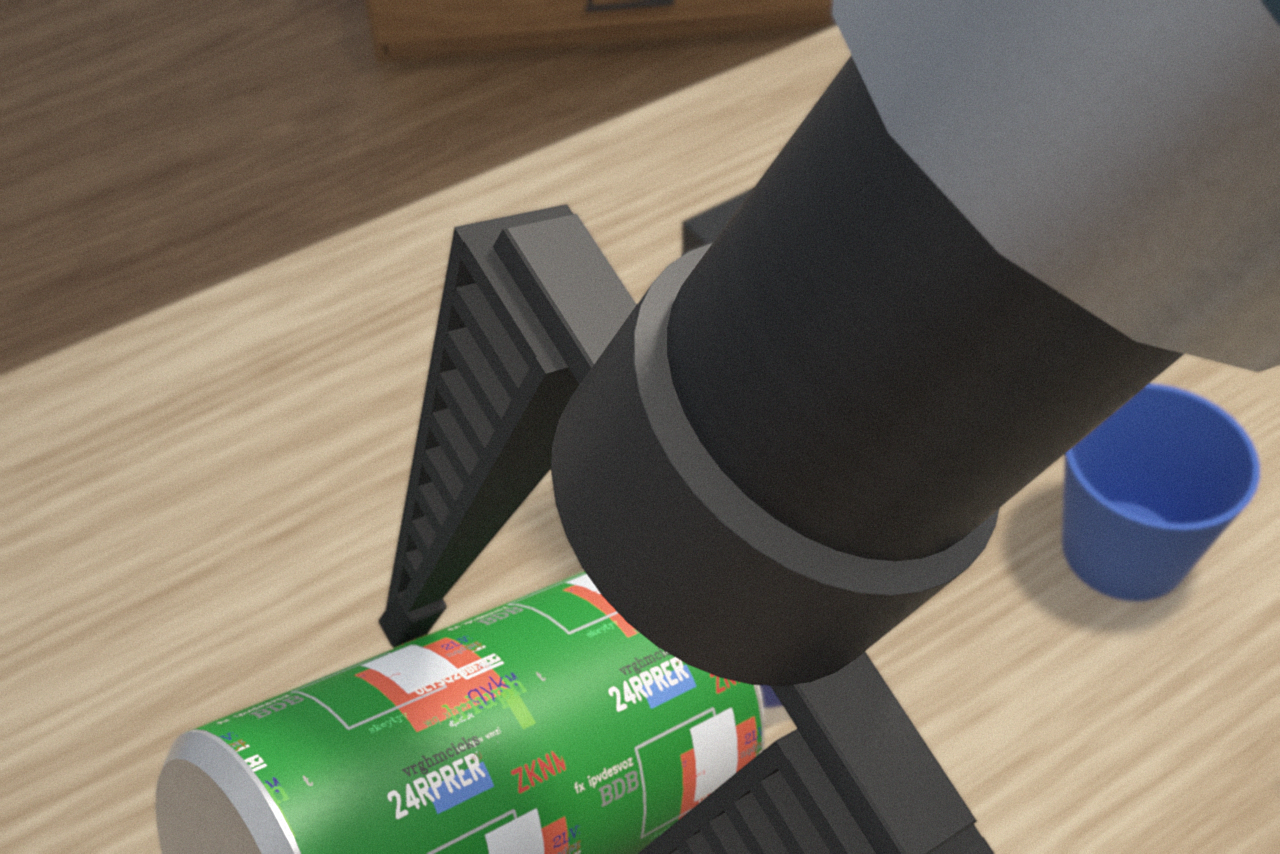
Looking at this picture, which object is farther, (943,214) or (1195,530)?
(1195,530)

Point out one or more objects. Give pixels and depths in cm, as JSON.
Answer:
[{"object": "can", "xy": [469, 744], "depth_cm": 29.9}]

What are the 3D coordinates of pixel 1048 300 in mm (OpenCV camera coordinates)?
(45, -14, 165)

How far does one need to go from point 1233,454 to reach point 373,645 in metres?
0.415

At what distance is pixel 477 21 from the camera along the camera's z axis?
2343mm

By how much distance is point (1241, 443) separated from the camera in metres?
0.699

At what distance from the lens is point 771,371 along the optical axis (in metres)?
0.191

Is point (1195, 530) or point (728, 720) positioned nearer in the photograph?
point (728, 720)

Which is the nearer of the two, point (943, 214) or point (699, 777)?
point (943, 214)

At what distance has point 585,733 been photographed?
313 mm

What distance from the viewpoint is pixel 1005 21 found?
14.2cm

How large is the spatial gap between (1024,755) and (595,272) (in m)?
0.485

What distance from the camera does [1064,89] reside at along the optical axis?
0.140 meters

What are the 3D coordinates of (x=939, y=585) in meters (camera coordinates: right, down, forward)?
(0.042, 0.022, 0.214)

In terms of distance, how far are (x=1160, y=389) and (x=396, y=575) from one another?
49.6 cm

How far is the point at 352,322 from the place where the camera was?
863 mm

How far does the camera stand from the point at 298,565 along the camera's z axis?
75.3cm

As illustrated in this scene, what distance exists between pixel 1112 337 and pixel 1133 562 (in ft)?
1.843
